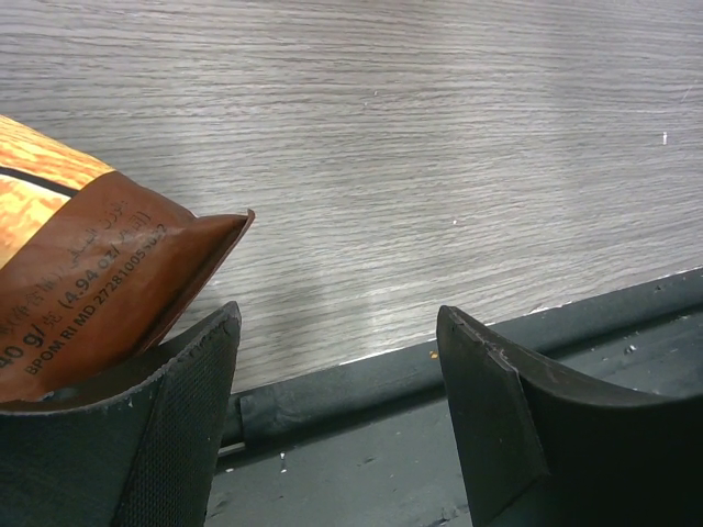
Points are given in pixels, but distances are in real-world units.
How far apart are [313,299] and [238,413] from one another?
2.37 inches

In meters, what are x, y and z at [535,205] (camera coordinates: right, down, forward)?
(0.105, -0.035, 0.248)

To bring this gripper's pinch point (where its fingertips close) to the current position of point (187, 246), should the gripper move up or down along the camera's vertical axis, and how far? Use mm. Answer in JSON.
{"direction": "up", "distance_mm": 23}

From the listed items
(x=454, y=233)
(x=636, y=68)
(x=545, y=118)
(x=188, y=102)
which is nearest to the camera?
(x=188, y=102)

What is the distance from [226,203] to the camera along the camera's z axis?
0.177 m

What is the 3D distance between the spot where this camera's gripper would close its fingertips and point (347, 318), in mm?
50

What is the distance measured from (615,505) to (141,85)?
189 millimetres

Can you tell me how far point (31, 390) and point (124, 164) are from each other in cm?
10.2

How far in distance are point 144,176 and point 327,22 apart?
10.9cm

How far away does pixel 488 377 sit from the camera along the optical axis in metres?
0.100

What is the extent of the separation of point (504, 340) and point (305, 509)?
0.131 m

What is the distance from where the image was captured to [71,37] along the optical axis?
0.156 m

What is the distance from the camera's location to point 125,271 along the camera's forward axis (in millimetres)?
92

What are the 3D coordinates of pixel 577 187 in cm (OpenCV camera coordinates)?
(13.7, -4.8, 26.2)

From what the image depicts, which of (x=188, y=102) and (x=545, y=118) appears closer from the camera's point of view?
(x=188, y=102)

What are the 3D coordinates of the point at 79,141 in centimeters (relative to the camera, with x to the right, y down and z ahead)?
(-10.0, -4.6, 15.6)

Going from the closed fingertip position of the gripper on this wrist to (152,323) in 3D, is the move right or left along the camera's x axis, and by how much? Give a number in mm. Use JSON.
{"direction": "left", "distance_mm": 44}

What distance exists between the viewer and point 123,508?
0.233 feet

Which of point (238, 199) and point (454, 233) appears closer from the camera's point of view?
point (238, 199)

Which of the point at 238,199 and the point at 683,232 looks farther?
the point at 683,232

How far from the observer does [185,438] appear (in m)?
0.096

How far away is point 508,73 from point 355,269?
0.478 feet

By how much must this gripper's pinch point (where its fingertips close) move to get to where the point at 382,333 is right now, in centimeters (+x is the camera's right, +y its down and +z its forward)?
(1.8, 1.4, 5.7)

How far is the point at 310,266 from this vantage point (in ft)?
0.628

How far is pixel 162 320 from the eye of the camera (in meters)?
0.104

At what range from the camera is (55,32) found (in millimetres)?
154

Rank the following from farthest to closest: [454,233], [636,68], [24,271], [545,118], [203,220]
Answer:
[636,68] > [545,118] > [454,233] > [203,220] > [24,271]
